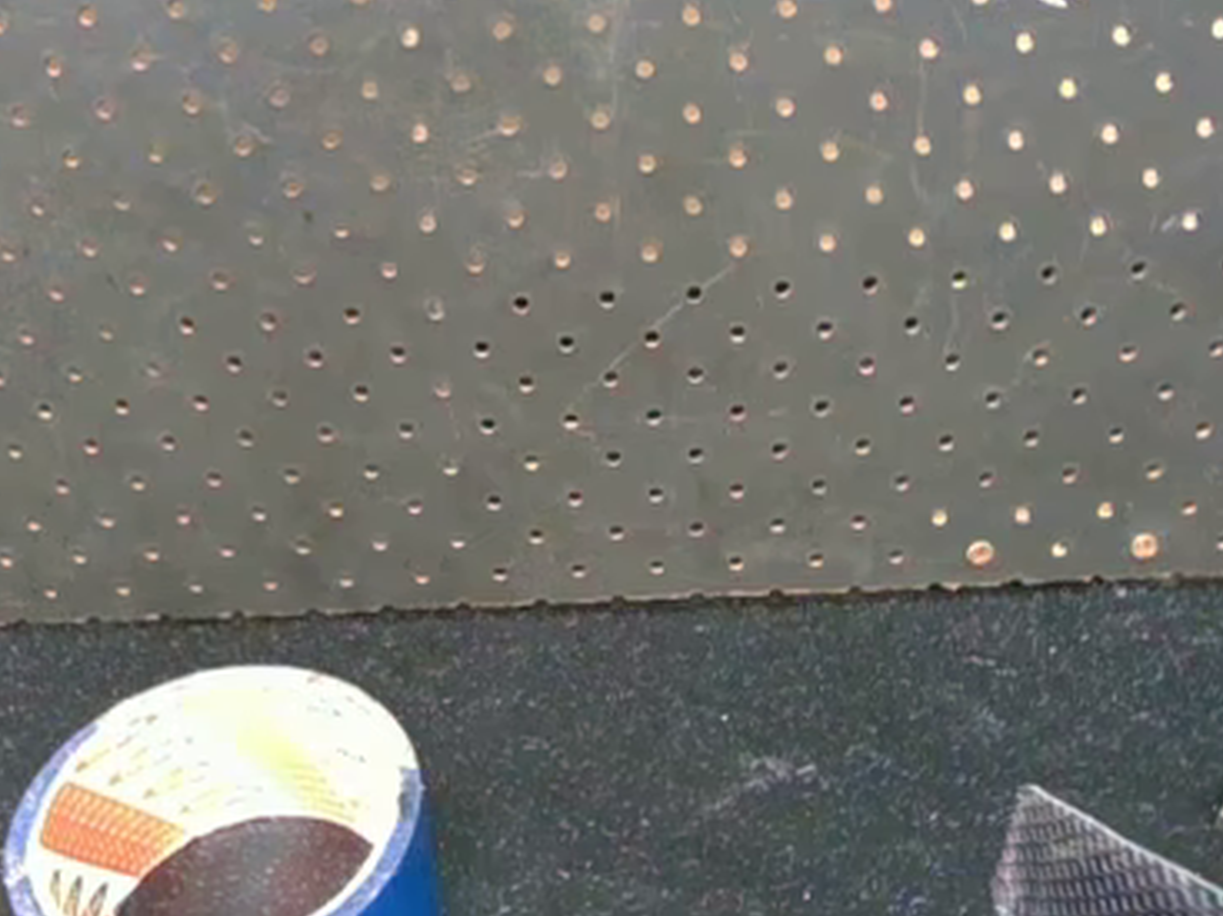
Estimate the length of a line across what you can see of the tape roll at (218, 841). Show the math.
True span: about 9.6 cm
Edges: (4, 864), (431, 864)
Apparent span = 431 - 4 = 427 px
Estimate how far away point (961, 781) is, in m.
0.295
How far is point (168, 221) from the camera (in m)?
0.330
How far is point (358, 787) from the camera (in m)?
0.295
